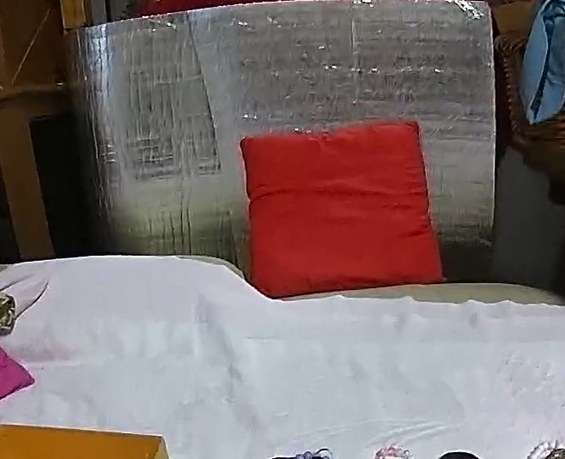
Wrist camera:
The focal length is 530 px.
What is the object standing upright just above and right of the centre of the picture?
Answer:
A red cushion
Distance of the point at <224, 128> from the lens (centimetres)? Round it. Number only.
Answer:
123
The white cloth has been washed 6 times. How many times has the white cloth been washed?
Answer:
The white cloth has been washed 6 times.
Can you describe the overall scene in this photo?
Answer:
A red cushion is propped up against a shiny silver sheet, behind a surface covered with a white cloth. An orange-yellow object sits in the lower left corner, a bit of bright pink shows at the left edge, and the tops of a few small items peek in along the bottom.
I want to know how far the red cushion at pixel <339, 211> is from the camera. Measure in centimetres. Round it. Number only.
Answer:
108
